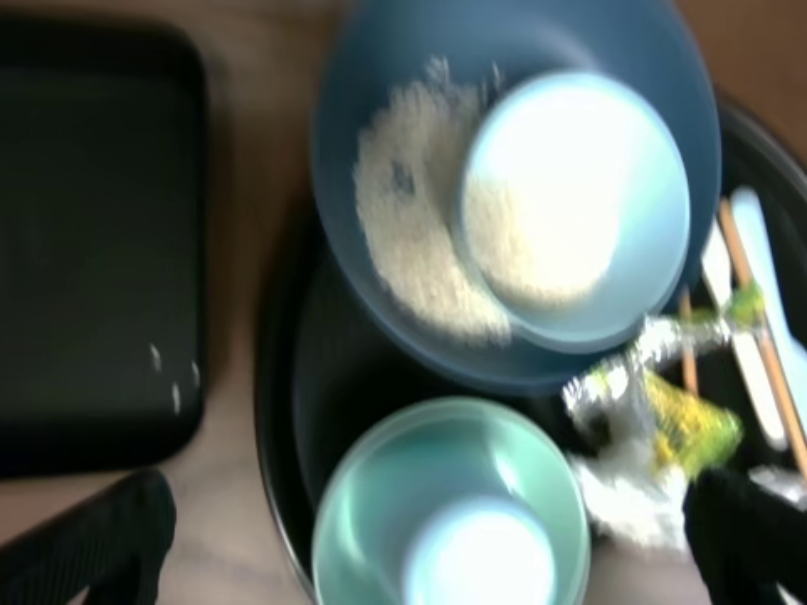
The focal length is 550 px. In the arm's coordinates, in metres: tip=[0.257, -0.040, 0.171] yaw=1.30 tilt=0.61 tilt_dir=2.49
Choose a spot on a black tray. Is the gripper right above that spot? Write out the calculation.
Black tray: pixel (335, 377)
Where the gripper would land: (337, 410)
Error right in the picture: about -0.001 m
Error up in the picture: about 0.015 m
Picture right, in the arm's axes = (cos(yaw), sin(yaw)) = (cos(1.30), sin(1.30)) = (0.267, 0.964)
Picture up, in the arm's axes = (-sin(yaw), cos(yaw)) = (-0.964, 0.267)
Move = error right * picture right + error up * picture up = -0.001 * (0.267, 0.964) + 0.015 * (-0.964, 0.267) = (-0.015, 0.003) m
Target = tip + move = (0.257, -0.040) + (-0.015, 0.003) = (0.242, -0.037) m
Distance to move = sqrt((-0.015)^2 + 0.003^2) = 0.015 m
Lined up (within 0.02 m)? 0.015 < 0.02, so yes
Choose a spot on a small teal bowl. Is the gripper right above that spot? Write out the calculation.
Small teal bowl: pixel (451, 494)
Where the gripper would land: (337, 410)
Error right in the picture: about 0.036 m
Error up in the picture: about -0.026 m
Picture right, in the arm's axes = (cos(yaw), sin(yaw)) = (cos(1.30), sin(1.30)) = (0.267, 0.964)
Picture up, in the arm's axes = (-sin(yaw), cos(yaw)) = (-0.964, 0.267)
Move = error right * picture right + error up * picture up = 0.036 * (0.267, 0.964) + (-0.026) * (-0.964, 0.267) = (0.035, 0.028) m
Target = tip + move = (0.257, -0.040) + (0.035, 0.028) = (0.292, -0.012) m
Distance to move = sqrt(0.035^2 + 0.028^2) = 0.045 m
Lined up (within 0.02 m)? 0.045 >= 0.02, so no
